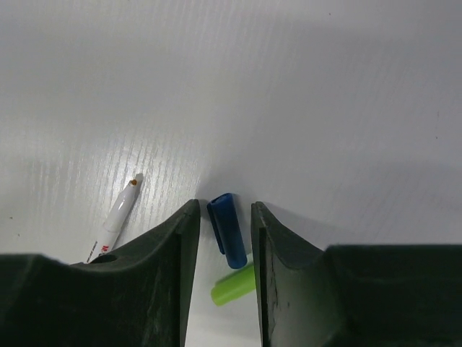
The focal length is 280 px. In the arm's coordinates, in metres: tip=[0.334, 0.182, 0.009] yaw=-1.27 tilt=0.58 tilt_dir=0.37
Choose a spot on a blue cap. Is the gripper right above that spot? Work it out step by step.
Blue cap: pixel (221, 210)
Where the gripper would land: (230, 203)
Gap right in the image ≈ -0.004 m
Gap up in the image ≈ 0.000 m
Image right, in the arm's axes = (cos(yaw), sin(yaw)) = (cos(-1.27), sin(-1.27)) = (0.296, -0.955)
Image up, in the arm's axes = (-sin(yaw), cos(yaw)) = (0.955, 0.296)
Move = gap right × image right + gap up × image up = -0.004 × (0.296, -0.955) + 0.000 × (0.955, 0.296) = (-0.001, 0.004) m
Goal = tip + move = (0.334, 0.182) + (-0.001, 0.004) = (0.333, 0.186) m
Distance to move = √((-0.001)² + 0.004²) = 0.004 m
Lined up (within 0.02 m)? 0.004 < 0.02, so yes
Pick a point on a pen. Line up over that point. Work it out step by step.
Pen: pixel (108, 234)
Where the gripper would land: (230, 203)
Gap right in the image ≈ -0.066 m
Gap up in the image ≈ -0.017 m
Image right, in the arm's axes = (cos(yaw), sin(yaw)) = (cos(-1.27), sin(-1.27)) = (0.296, -0.955)
Image up, in the arm's axes = (-sin(yaw), cos(yaw)) = (0.955, 0.296)
Move = gap right × image right + gap up × image up = -0.066 × (0.296, -0.955) + (-0.017) × (0.955, 0.296) = (-0.036, 0.058) m
Goal = tip + move = (0.334, 0.182) + (-0.036, 0.058) = (0.298, 0.240) m
Distance to move = √((-0.036)² + 0.058²) = 0.068 m
Lined up before the move (within 0.02 m)? 0.068 ≥ 0.02, so no
